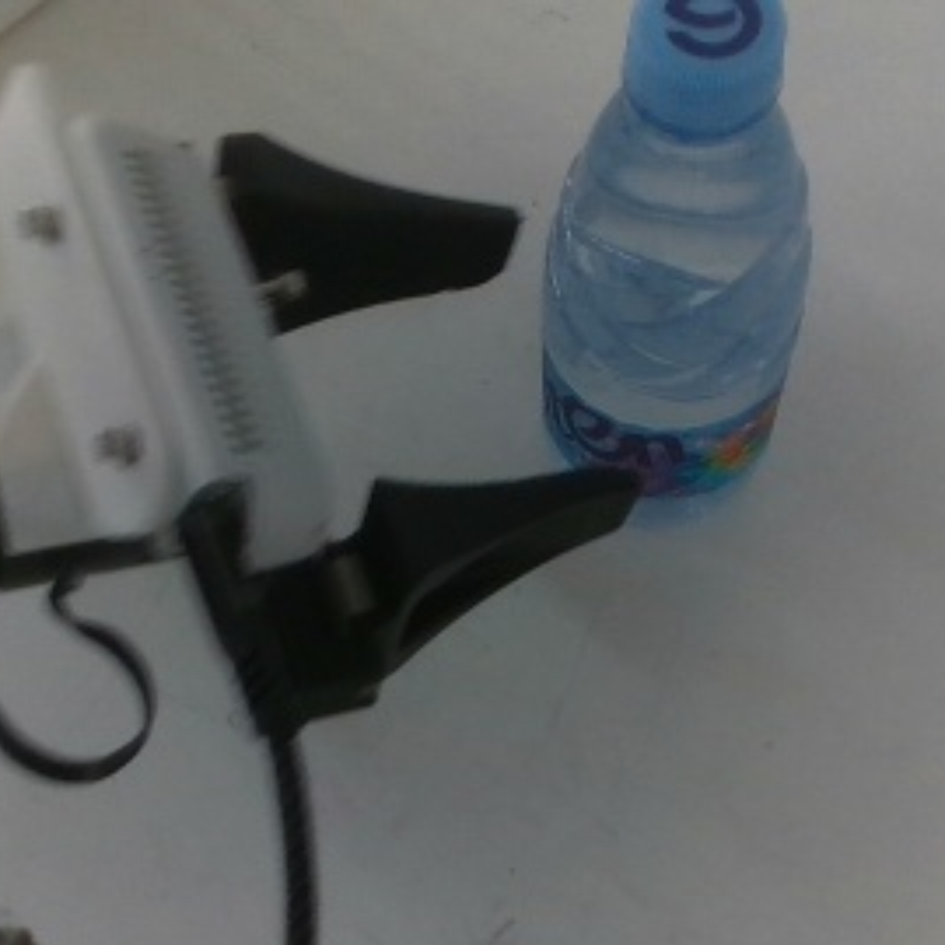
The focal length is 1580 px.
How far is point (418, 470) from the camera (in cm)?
44.9
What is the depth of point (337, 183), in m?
0.350
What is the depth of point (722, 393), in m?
0.378
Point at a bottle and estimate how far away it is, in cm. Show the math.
Position in the image: (680, 299)
Opposite edges: (547, 250), (810, 250)
Size in the image = 810 - 547 = 263 px
Physical size ≈ 5.8 cm
Depth = focal length × physical size / size in the image = 1580 × 5.8 / 263 = 34.8 cm
